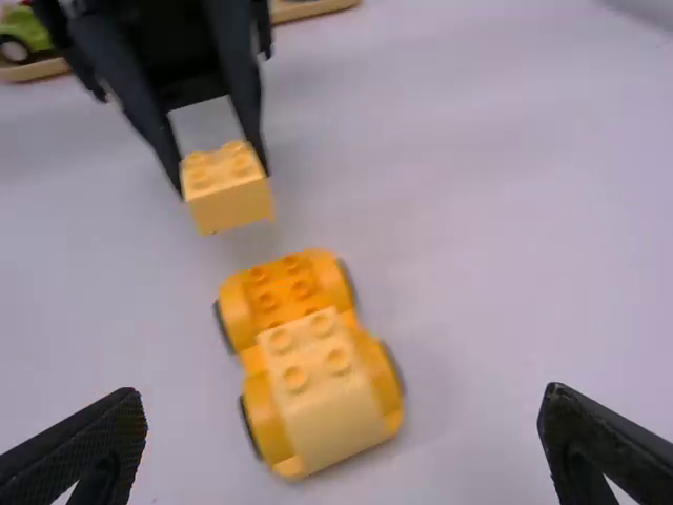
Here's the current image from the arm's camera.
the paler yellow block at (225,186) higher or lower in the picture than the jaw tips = Higher.
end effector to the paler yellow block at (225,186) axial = 84 millimeters.
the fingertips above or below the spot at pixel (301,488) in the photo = Above.
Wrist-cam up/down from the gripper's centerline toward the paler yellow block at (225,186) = Up.
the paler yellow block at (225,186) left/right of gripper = Left.
